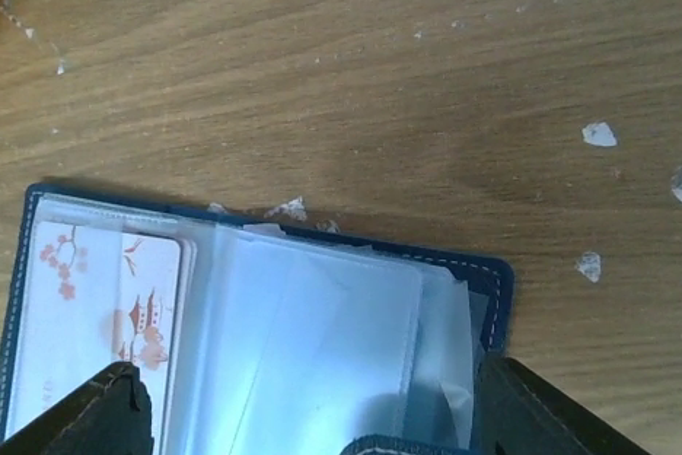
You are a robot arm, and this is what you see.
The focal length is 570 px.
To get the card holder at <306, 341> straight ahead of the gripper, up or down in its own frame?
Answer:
Down.
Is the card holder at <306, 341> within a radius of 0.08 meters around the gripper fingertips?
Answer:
Yes.
